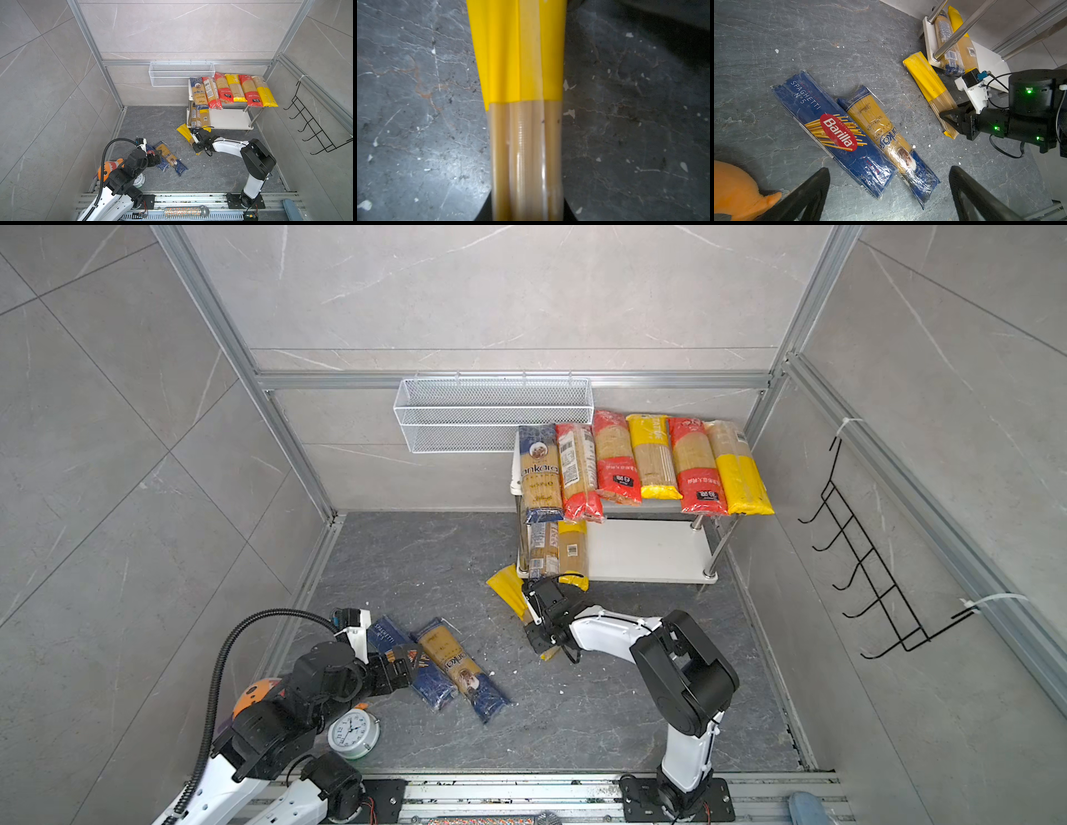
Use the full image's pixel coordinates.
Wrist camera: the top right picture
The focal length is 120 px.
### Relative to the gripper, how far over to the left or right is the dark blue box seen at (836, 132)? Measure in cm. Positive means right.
-9.4

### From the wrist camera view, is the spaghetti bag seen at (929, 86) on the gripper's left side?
no

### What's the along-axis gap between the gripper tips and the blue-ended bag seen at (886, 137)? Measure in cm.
14.8

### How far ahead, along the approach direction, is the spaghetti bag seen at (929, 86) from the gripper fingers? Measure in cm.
29.9

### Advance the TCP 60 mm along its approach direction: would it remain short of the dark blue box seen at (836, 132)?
yes

